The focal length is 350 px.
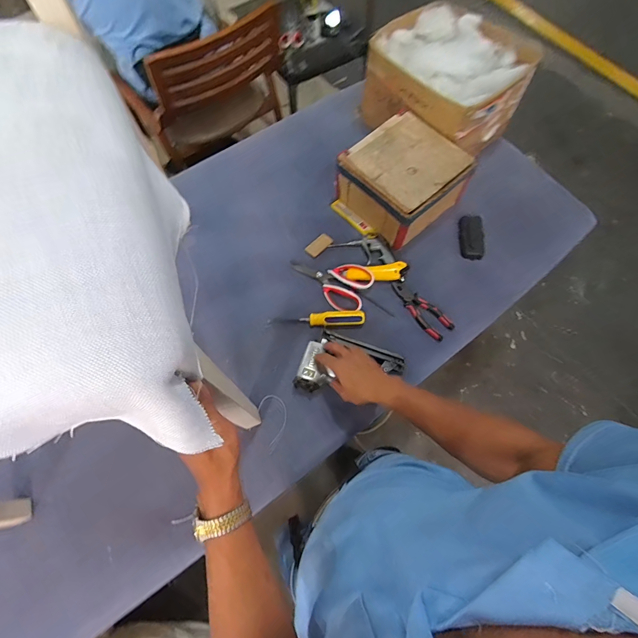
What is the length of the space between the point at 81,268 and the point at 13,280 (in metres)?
0.044

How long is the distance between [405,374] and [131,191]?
1.848 feet

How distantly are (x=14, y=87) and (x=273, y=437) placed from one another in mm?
601

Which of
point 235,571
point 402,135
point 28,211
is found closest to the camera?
point 28,211

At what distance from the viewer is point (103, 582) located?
0.598m

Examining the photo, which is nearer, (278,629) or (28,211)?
(28,211)

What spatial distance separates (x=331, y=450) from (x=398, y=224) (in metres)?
0.478

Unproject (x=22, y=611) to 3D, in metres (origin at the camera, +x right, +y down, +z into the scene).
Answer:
(-0.501, 0.495, 0.598)

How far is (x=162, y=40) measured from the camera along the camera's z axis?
126.8cm

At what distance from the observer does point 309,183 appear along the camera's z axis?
0.874 m

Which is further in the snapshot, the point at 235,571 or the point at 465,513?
the point at 235,571

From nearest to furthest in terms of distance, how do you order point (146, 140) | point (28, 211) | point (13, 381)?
point (13, 381) < point (28, 211) < point (146, 140)

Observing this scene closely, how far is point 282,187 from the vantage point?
2.819ft

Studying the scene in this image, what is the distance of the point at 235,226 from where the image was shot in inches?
32.14

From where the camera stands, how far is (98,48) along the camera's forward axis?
1.377 meters

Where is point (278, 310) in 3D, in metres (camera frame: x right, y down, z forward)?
(-0.089, -0.019, 0.767)

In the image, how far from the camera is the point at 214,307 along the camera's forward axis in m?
0.753

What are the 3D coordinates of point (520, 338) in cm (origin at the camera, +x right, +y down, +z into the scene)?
(85.4, 8.2, 149.8)

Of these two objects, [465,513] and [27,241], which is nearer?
[27,241]

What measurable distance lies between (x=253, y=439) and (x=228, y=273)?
1.170ft

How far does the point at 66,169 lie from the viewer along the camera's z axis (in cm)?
29.5

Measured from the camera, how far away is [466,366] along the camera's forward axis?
1.429m

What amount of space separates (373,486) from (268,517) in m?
0.968
